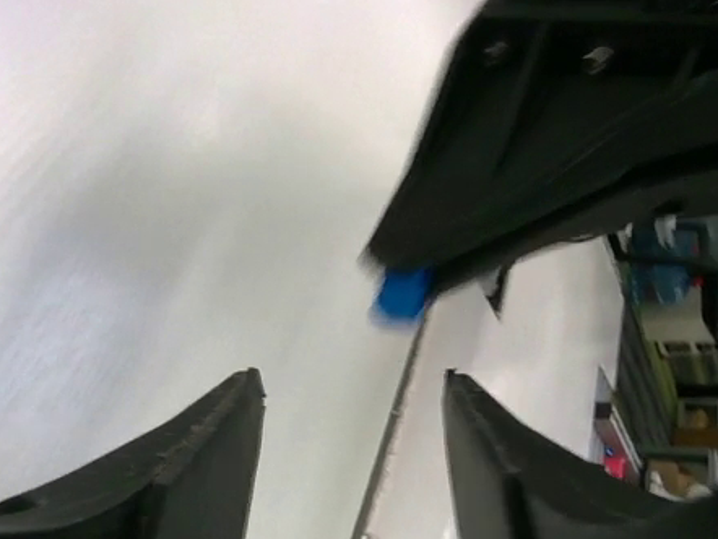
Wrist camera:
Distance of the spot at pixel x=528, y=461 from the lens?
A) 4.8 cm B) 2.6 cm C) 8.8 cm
C
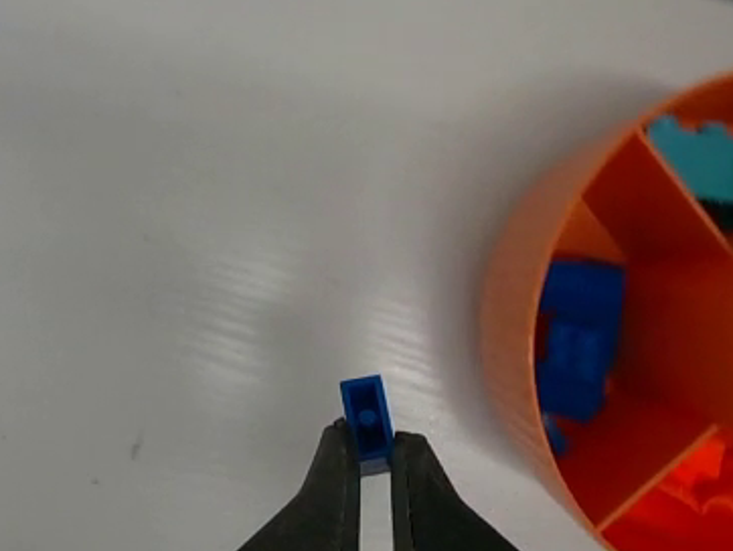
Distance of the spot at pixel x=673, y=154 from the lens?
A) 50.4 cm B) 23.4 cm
B
